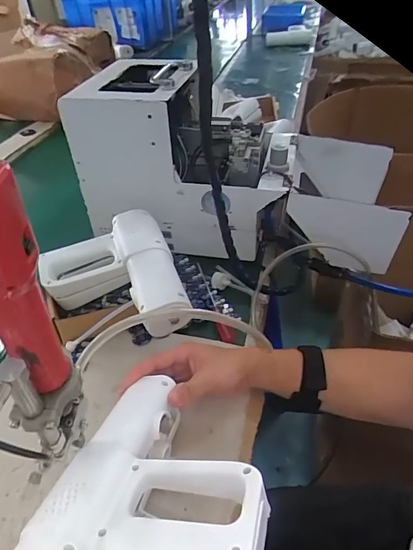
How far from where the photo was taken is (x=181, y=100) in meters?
0.672

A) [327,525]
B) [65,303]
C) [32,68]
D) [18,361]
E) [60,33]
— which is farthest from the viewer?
[60,33]

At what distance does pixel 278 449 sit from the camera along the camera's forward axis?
1205 mm

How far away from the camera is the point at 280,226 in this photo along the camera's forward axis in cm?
78.6

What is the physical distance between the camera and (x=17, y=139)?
122.0cm

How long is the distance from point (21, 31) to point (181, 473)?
62.08 inches

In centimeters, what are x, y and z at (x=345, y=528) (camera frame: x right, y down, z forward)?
(17.3, 31.7, 50.0)

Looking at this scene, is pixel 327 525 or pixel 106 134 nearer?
pixel 327 525

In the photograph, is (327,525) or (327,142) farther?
(327,142)

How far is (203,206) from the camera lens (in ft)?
2.155

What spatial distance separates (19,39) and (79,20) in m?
1.200

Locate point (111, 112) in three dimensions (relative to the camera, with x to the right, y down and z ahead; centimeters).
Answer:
(-13.8, -23.6, 58.0)

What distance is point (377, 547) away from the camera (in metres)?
0.470

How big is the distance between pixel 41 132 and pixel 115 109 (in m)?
0.827

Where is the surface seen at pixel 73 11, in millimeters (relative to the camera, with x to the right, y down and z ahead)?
(-722, -1430, 2168)

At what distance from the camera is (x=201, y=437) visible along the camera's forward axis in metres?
0.460

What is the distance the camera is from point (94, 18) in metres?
2.285

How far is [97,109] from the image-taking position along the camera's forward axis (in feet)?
1.902

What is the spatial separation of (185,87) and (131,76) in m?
0.105

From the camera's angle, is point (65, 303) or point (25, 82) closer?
point (65, 303)

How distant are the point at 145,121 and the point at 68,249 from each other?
0.721 feet

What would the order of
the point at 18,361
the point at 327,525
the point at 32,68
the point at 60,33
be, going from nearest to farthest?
1. the point at 18,361
2. the point at 327,525
3. the point at 32,68
4. the point at 60,33

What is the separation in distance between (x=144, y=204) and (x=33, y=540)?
500mm
